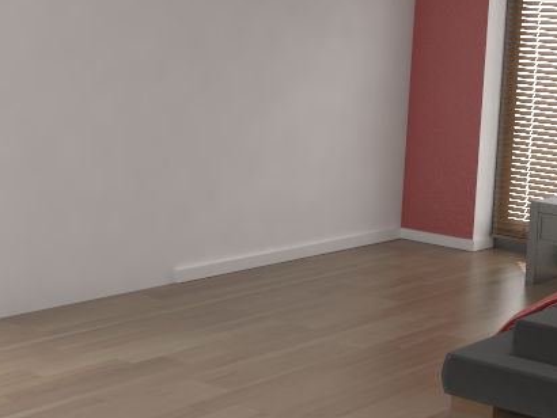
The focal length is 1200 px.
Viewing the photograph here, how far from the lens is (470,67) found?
267 inches

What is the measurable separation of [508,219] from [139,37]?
2650 mm

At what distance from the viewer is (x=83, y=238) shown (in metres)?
5.27

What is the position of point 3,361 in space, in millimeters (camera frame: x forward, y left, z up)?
(4408, 961, -530)

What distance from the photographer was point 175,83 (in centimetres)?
555

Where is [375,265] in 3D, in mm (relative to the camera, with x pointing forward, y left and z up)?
(6364, -512, -294)

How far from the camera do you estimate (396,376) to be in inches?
174

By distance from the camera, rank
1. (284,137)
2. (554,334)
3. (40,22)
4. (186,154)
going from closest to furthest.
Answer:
(554,334), (40,22), (186,154), (284,137)

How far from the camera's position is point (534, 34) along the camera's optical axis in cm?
670

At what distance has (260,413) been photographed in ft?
13.0

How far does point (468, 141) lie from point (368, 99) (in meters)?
0.63

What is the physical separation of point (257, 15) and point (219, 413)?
8.32 ft

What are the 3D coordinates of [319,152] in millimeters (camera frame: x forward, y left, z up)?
(6473, -223, 303)

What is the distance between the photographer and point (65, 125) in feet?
16.7

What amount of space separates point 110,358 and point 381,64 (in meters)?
2.93

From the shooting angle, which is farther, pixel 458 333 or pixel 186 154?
pixel 186 154

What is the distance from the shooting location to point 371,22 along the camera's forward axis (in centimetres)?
667

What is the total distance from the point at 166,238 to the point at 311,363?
1360mm

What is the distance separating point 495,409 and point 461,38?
3264 mm

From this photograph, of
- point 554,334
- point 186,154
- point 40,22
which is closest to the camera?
point 554,334

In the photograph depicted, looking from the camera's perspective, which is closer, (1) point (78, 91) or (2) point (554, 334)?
(2) point (554, 334)

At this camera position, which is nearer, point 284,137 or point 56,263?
point 56,263

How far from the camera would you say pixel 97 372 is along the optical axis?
4.33m
